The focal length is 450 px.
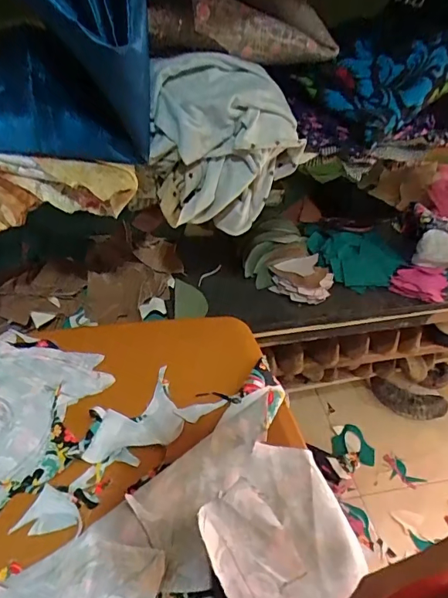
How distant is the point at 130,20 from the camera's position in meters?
0.403

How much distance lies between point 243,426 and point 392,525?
0.875 meters

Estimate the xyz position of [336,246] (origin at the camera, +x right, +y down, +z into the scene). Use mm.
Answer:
(206, -97, 822)

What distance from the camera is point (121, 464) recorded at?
426 mm

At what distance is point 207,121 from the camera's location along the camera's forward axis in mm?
499

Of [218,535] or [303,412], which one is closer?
[218,535]

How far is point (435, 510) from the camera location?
3.699 feet

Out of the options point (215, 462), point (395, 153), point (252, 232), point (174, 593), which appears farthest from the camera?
point (252, 232)

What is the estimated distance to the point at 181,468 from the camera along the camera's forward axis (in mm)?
411

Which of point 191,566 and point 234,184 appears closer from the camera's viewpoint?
point 191,566

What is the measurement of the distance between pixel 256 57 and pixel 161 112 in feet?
0.499

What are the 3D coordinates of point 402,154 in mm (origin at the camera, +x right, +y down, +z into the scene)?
(240, -194, 602)

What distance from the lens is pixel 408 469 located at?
3.950 ft

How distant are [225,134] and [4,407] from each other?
37.3cm

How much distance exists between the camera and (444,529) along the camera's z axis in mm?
1101

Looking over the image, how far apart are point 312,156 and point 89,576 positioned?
0.525 m

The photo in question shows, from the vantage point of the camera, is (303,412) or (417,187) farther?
(303,412)

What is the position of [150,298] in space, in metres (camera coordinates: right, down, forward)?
(-0.116, -0.001, 0.704)

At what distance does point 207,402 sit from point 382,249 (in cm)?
52.7

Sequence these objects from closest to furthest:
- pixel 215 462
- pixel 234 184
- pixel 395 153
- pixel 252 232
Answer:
pixel 215 462
pixel 234 184
pixel 395 153
pixel 252 232

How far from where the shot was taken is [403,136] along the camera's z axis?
0.600 m

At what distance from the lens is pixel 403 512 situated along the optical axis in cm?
111.7

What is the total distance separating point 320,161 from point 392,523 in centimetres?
92.4
